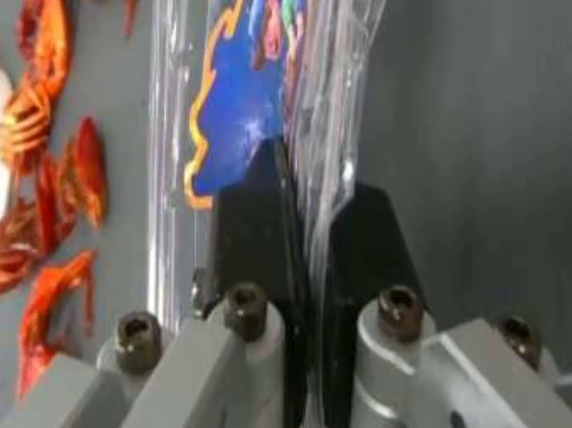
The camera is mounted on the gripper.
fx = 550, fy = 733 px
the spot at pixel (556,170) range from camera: 143mm.
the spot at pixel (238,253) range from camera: 106mm.
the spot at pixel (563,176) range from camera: 142mm.
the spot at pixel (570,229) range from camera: 139mm.
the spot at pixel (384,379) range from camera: 94mm.
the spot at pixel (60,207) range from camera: 306mm.
